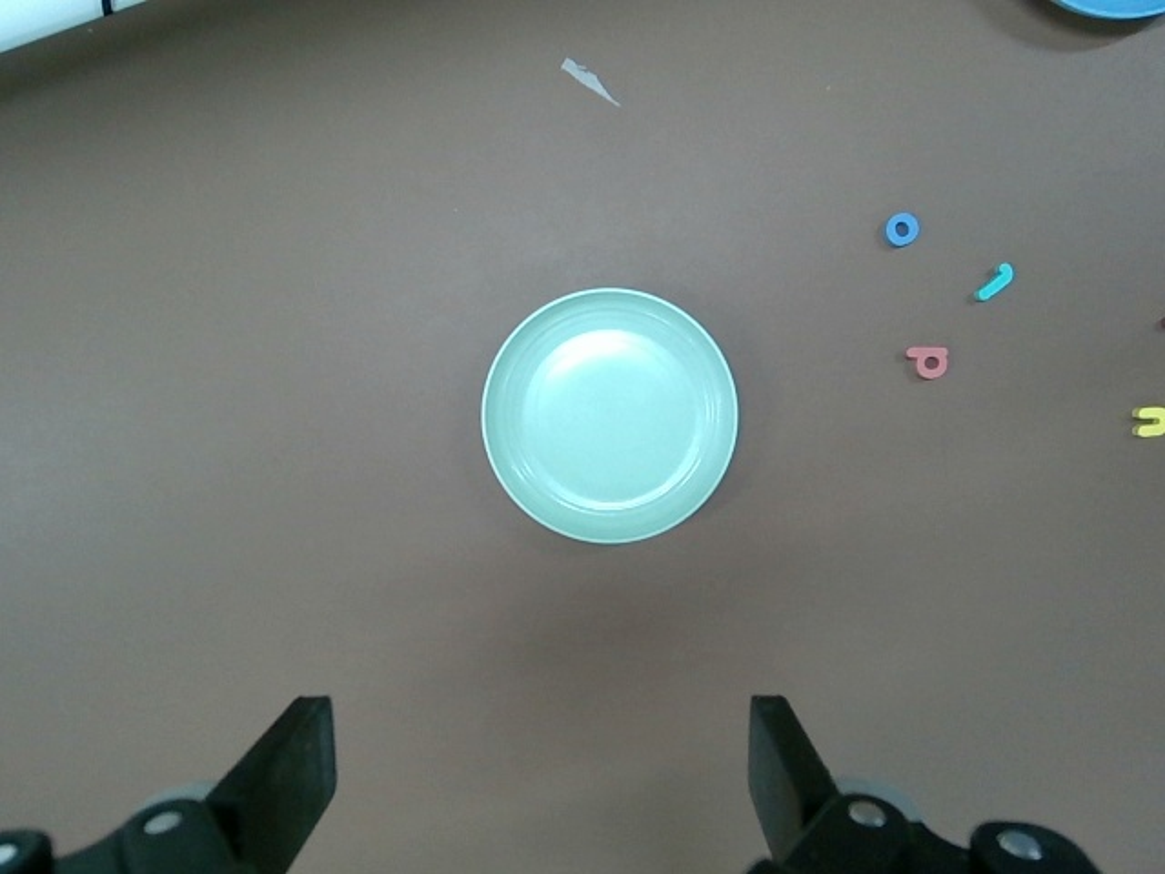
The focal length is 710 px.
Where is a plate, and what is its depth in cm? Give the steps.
Position in the image: (608, 399)
Edges: (483, 416), (738, 416)
Size in pixels = 738 - 483 = 255 px
True size ≈ 19.7 cm
Depth = focal length · true size / size in pixels = 710 · 19.7 / 255 = 54.9 cm
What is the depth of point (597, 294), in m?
0.534
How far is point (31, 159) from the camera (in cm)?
55.8
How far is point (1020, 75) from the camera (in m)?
0.538
